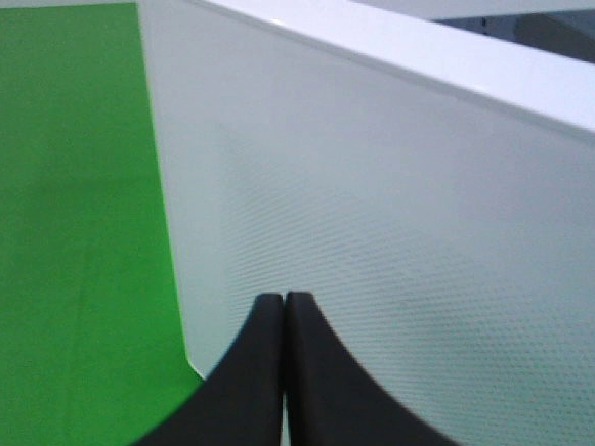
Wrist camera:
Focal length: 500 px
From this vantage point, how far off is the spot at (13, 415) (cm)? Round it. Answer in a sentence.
From where the picture was taken, the spot at (13, 415) is about 32 cm away.
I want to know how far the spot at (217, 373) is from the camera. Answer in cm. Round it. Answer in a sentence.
The spot at (217, 373) is at a depth of 8 cm.
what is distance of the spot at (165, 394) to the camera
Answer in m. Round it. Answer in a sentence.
Looking through the camera, the spot at (165, 394) is about 0.34 m away.
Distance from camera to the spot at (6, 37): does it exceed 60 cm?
Yes
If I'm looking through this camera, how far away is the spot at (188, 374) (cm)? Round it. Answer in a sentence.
The spot at (188, 374) appears at a camera distance of 35 cm.
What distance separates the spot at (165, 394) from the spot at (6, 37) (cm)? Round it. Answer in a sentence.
distance from the spot at (165, 394) to the spot at (6, 37) is roughly 79 cm
